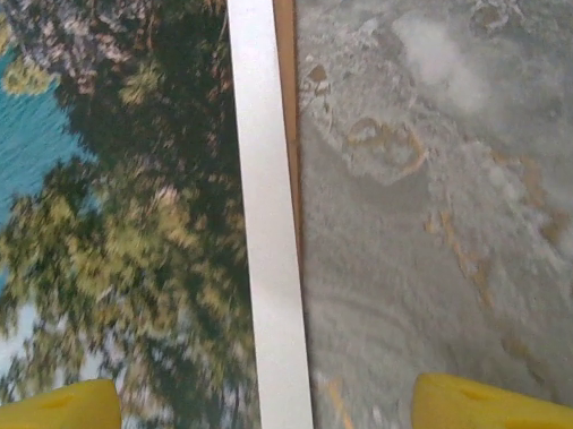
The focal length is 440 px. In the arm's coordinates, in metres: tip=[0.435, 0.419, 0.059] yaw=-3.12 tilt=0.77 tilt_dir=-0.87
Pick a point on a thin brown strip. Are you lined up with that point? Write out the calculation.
Thin brown strip: at (282, 26)
Spot straight below the gripper: (328, 371)
Offset right in the picture ≈ -0.009 m
Offset up in the picture ≈ 0.103 m
Picture right, in the arm's axes = (cos(yaw), sin(yaw)) = (cos(-3.12), sin(-3.12)) = (-1.000, -0.022)
Picture up, in the arm's axes = (-sin(yaw), cos(yaw)) = (0.022, -1.000)
Move = offset right × picture right + offset up × picture up = -0.009 × (-1.000, -0.022) + 0.103 × (0.022, -1.000) = (0.011, -0.103) m
New position = tip + move = (0.435, 0.419) + (0.011, -0.103) = (0.446, 0.316) m
Length of the move = √(0.011² + (-0.103)²) = 0.104 m
Lined up (within 0.02 m)? 0.104 ≥ 0.02, so no
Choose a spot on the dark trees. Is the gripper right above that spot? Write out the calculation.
Dark trees: at (123, 207)
Spot straight below the gripper: (328, 371)
Offset right in the picture ≈ -0.078 m
Offset up in the picture ≈ 0.055 m
Picture right, in the arm's axes = (cos(yaw), sin(yaw)) = (cos(-3.12), sin(-3.12)) = (-1.000, -0.022)
Picture up, in the arm's axes = (-sin(yaw), cos(yaw)) = (0.022, -1.000)
Move = offset right × picture right + offset up × picture up = -0.078 × (-1.000, -0.022) + 0.055 × (0.022, -1.000) = (0.079, -0.053) m
New position = tip + move = (0.435, 0.419) + (0.079, -0.053) = (0.514, 0.366) m
Length of the move = √(0.079² + (-0.053)²) = 0.095 m
Lined up (within 0.02 m)? 0.095 ≥ 0.02, so no
